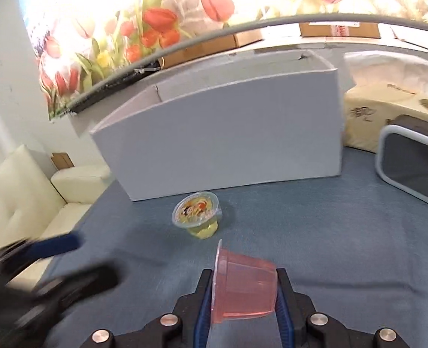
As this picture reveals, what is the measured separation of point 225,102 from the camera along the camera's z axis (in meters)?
0.21

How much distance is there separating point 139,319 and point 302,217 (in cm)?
17.9

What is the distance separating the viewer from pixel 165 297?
0.18m

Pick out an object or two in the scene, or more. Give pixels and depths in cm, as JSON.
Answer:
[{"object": "tissue pack", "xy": [396, 115], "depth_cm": 19.4}, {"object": "white box", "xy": [223, 142], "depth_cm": 23.8}, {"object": "pink jelly cup", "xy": [243, 293], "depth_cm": 8.9}]

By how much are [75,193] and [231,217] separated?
1066 millimetres

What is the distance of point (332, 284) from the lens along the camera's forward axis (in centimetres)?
13.9

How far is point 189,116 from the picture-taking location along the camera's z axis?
0.23 m

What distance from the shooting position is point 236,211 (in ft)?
0.78

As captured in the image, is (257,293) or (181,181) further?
(181,181)

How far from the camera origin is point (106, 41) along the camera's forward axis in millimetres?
486

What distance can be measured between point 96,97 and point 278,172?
2.141ft

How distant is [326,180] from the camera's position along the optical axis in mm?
232

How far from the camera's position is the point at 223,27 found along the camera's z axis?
399 mm

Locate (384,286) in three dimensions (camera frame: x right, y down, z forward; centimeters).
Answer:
(12.4, 7.8, 11.9)

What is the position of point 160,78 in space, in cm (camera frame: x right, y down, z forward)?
(-14.4, -25.1, 55.6)

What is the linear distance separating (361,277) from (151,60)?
1.815 ft

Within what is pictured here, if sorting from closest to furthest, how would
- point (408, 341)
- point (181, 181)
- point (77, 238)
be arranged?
point (408, 341) → point (77, 238) → point (181, 181)

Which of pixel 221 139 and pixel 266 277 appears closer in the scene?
pixel 266 277
